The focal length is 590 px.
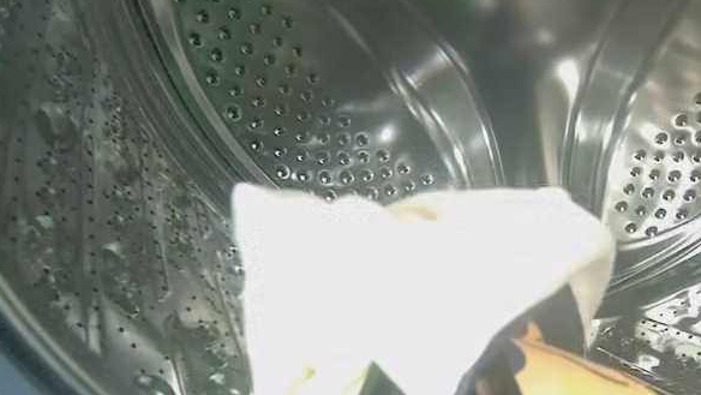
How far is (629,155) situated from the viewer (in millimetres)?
381

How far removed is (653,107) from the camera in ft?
1.213

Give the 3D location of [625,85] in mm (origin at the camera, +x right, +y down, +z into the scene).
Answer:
(178, -73, 369)

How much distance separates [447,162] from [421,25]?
3.54 inches

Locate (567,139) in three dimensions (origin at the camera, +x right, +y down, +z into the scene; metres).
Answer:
(0.143, -0.038, 0.379)

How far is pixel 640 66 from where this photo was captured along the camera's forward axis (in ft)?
1.196

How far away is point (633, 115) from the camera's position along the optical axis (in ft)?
1.226

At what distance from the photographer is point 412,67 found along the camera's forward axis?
39.7cm

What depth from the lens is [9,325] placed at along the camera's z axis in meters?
0.169

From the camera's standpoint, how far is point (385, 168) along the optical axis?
0.416 m

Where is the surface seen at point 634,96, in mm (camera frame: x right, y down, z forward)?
(185, -67, 370)

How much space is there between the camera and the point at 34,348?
0.174 metres

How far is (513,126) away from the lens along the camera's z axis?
0.385 meters
